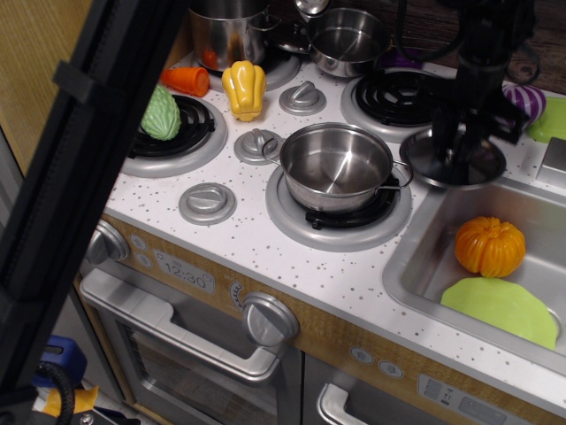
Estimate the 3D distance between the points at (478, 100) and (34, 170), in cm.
38.0
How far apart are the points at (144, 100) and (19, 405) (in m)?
0.12
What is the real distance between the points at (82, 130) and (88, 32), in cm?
3.1
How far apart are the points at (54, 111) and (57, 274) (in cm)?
5.6
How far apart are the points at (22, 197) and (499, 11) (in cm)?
37.3
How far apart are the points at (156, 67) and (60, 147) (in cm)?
4.0
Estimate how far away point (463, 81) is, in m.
0.45
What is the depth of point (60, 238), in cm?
18.0
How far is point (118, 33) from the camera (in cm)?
16.1
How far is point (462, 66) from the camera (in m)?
0.44
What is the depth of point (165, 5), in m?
0.17
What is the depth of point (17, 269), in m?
0.18
